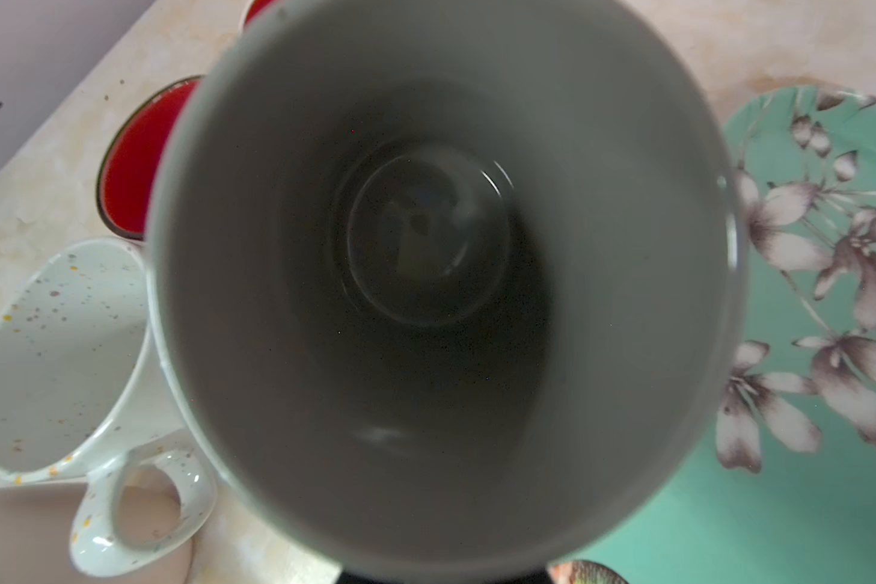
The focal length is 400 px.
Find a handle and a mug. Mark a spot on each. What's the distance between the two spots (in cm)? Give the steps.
Handle: pixel (104, 555), depth ≈ 14.0 cm
Mug: pixel (71, 409), depth ≈ 19.1 cm
Difference in the image plane ≈ 6.4 cm
Depth difference = 19.1 − 14.0 = 5.1 cm
Total distance = √(difference in the image plane² + depth difference²) = √(6.4² + 5.1²) = 8.2 cm
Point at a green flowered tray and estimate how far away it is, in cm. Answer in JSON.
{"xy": [853, 489], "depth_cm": 15.7}
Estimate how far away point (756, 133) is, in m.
0.214
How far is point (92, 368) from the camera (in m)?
0.209
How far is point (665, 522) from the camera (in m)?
0.168
